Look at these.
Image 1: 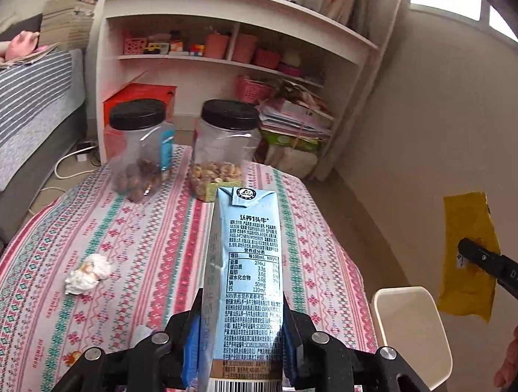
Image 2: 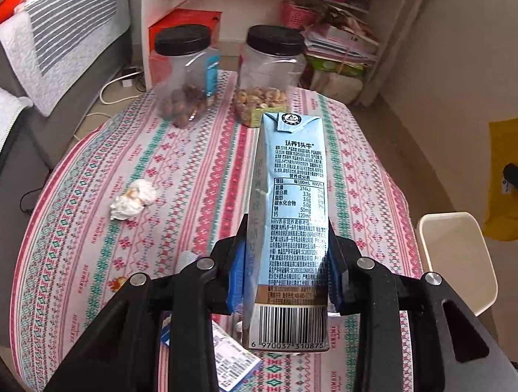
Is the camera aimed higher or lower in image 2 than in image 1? lower
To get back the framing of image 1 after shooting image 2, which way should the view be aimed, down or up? up
